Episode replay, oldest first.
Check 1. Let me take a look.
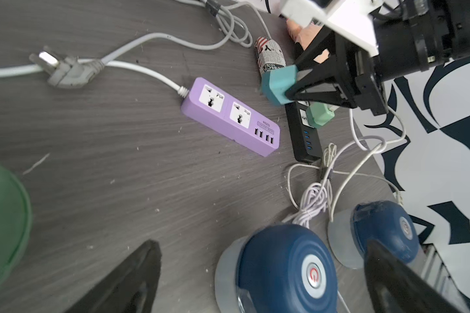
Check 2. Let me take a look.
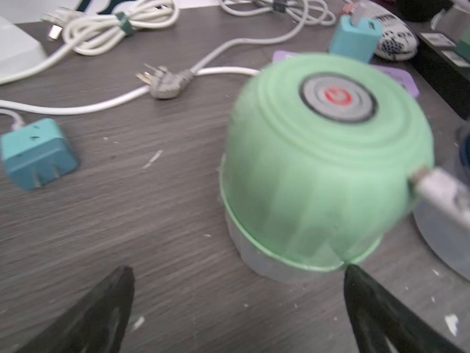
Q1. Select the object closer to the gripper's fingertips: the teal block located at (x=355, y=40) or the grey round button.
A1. The grey round button

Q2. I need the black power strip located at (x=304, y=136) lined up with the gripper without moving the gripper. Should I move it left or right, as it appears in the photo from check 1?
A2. Left

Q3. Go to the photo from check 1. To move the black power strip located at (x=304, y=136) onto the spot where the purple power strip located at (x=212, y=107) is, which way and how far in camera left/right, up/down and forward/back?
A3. 0.153 m to the left, 0.041 m up and 0.106 m back

